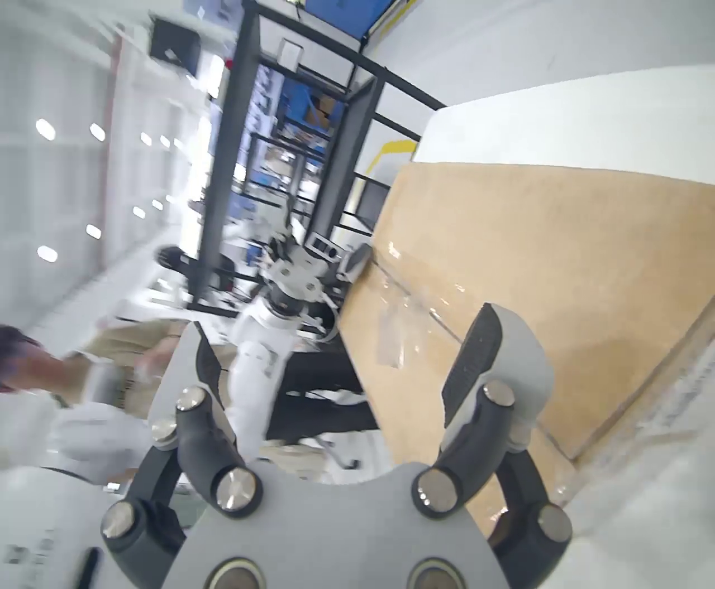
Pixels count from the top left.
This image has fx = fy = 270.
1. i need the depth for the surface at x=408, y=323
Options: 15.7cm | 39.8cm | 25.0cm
25.0cm
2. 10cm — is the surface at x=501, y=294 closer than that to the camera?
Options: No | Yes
No
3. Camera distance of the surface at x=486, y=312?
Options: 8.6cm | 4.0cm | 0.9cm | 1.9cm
8.6cm
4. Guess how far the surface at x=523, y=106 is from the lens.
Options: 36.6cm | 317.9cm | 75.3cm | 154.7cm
36.6cm
